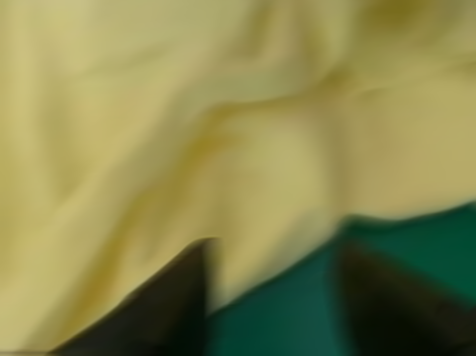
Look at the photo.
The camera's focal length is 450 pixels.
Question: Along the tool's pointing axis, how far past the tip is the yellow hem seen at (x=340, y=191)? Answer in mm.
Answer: 92 mm

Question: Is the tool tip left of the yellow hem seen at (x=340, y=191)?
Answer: Yes

